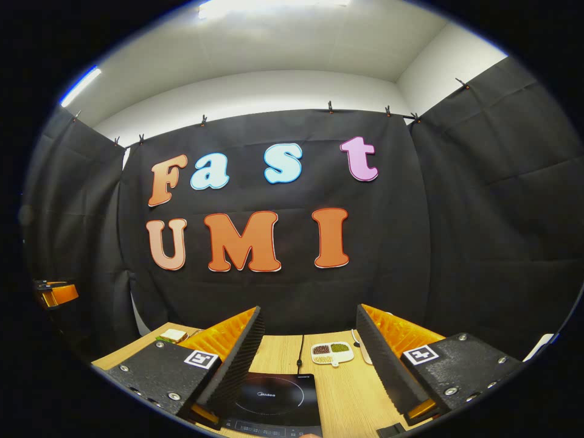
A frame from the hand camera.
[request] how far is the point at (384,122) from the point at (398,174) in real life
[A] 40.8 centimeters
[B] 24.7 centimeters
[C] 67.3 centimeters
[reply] A
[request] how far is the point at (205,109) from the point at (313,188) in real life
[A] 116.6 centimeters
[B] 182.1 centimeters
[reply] A
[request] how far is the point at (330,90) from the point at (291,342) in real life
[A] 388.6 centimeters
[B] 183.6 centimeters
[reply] B
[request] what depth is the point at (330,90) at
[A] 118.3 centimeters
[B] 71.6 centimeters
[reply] A
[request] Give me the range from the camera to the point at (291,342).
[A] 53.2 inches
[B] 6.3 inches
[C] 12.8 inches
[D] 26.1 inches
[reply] D
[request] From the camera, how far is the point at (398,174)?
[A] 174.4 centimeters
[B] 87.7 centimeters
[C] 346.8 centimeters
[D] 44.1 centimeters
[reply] B
